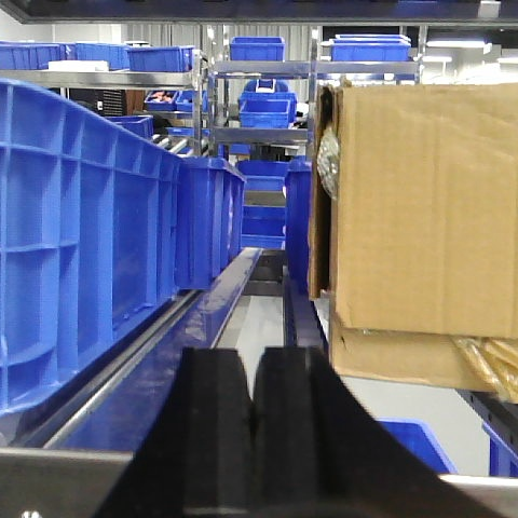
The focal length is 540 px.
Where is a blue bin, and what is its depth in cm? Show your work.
Position in the image: (40, 207)
Endpoints: (43, 89), (43, 399)
Apparent size = 399 − 89 = 310 px
Physical size ≈ 15.6 cm
Depth = focal length × physical size ÷ apparent size = 540 × 15.6 ÷ 310 = 27.2 cm
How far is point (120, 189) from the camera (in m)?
0.41
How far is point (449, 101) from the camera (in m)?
0.33
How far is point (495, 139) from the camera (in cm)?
32.7
